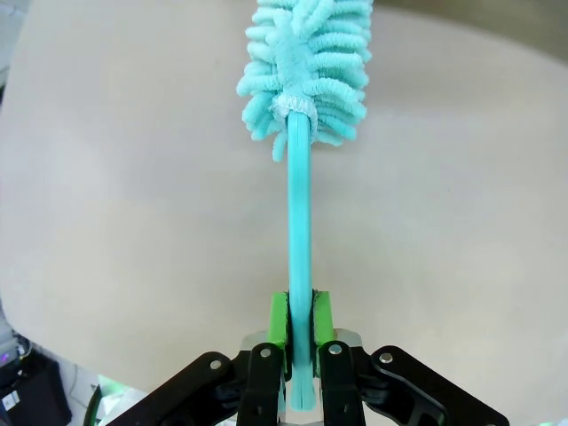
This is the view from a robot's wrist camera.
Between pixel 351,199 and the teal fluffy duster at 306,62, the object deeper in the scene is pixel 351,199.
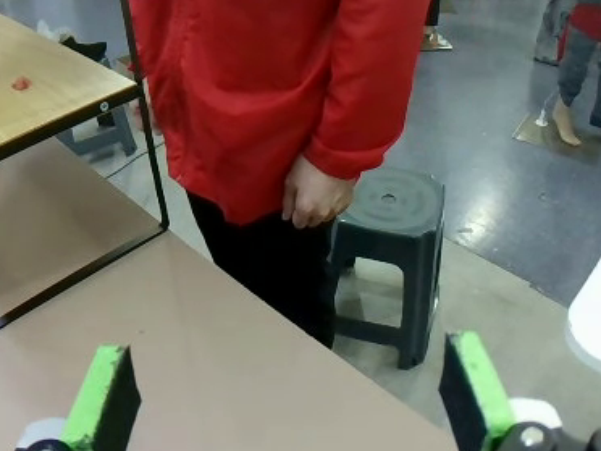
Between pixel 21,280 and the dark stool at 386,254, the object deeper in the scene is the dark stool at 386,254.
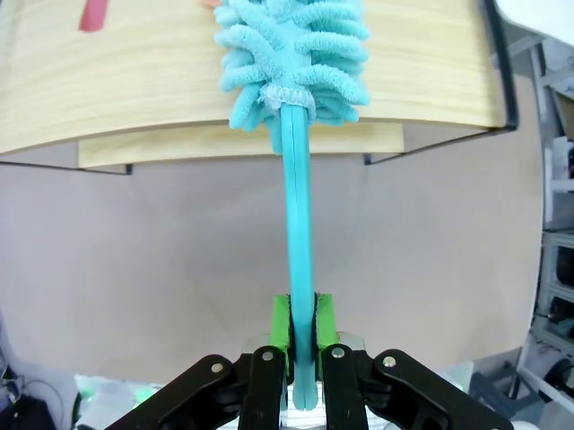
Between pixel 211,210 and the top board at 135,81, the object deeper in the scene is pixel 211,210.
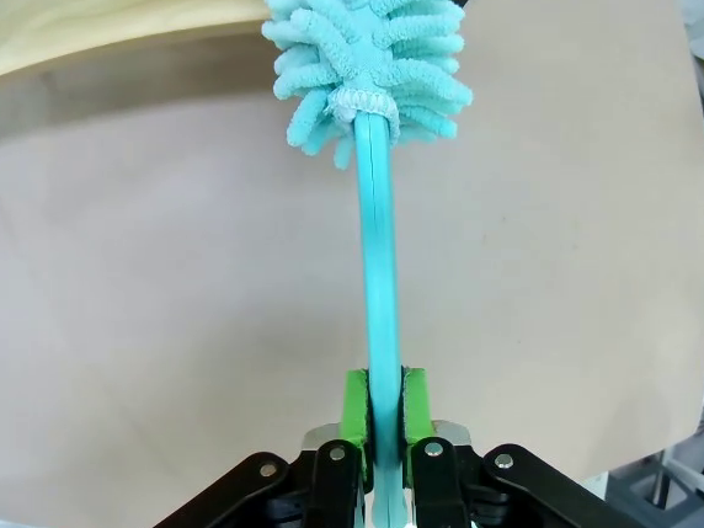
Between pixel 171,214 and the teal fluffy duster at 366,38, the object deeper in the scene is pixel 171,214.
